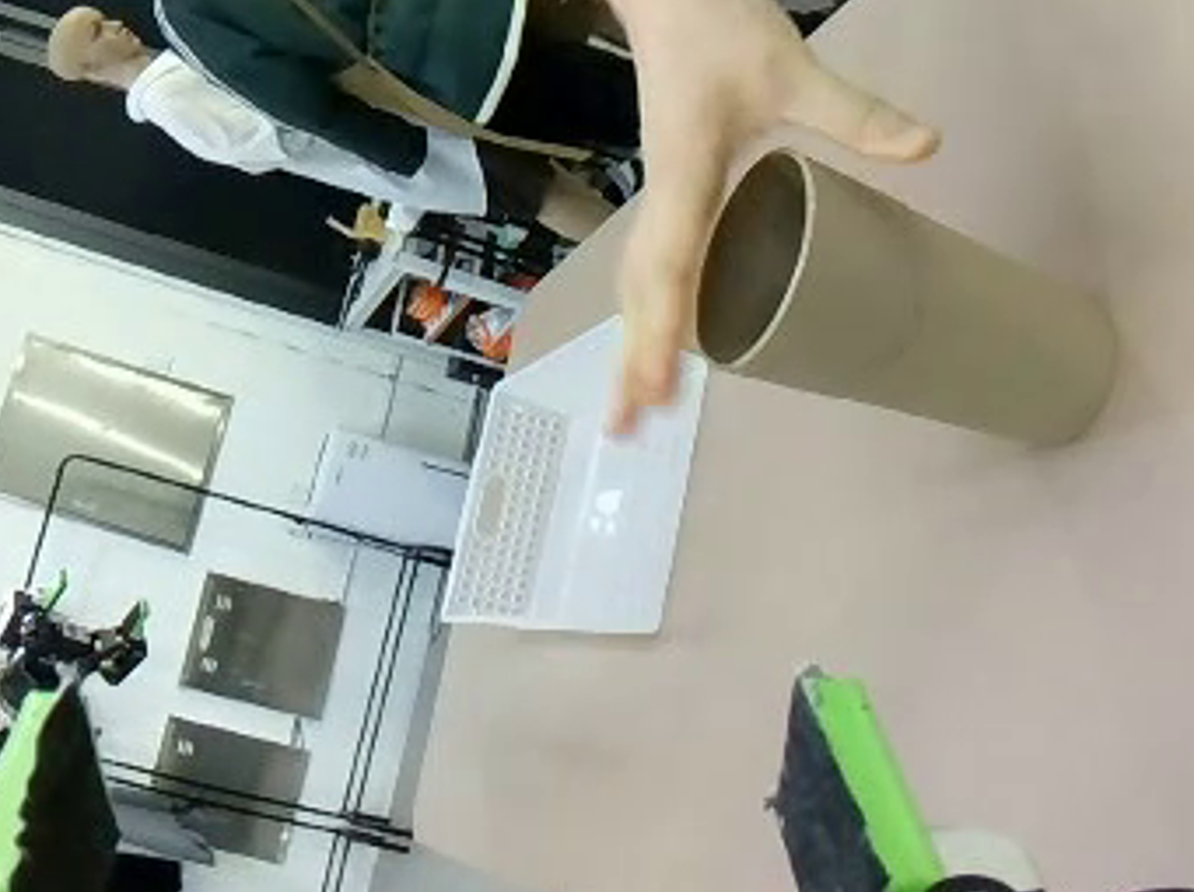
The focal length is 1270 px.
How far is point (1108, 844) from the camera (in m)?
0.38
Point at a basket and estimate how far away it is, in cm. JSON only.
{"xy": [516, 505], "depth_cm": 106.6}
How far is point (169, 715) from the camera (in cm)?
389.9
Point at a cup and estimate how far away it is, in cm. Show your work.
Pixel: (922, 323)
Edge pixels: (889, 406), (935, 222)
Size in the image = sqrt((935 - 889)^2 + (406 - 222)^2) = 190 px
Actual size ≈ 7.1 cm
Depth = focal length * actual size / size in the image = 1270 * 7.1 / 190 = 47.5 cm
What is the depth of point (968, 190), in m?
0.60
